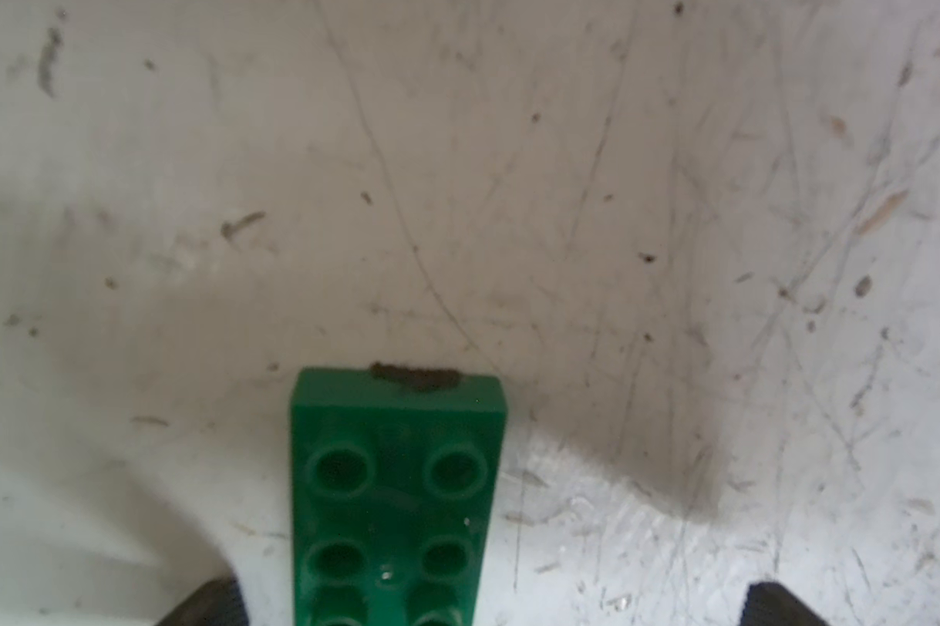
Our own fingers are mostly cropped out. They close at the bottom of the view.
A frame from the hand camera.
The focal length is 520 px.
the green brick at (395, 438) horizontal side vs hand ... Left
